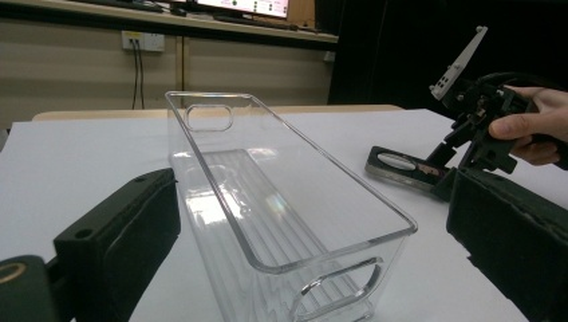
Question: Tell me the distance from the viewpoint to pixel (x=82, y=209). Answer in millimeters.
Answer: I'd estimate 242mm.

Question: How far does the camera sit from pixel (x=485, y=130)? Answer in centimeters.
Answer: Looks like 30.2cm.

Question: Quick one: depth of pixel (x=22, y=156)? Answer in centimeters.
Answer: It's about 30.0cm away.

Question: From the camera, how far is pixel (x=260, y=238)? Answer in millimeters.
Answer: Around 240mm.

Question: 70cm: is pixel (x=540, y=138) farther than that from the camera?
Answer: no

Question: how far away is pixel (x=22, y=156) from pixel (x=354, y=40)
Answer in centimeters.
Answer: About 152.0cm, straight-line.

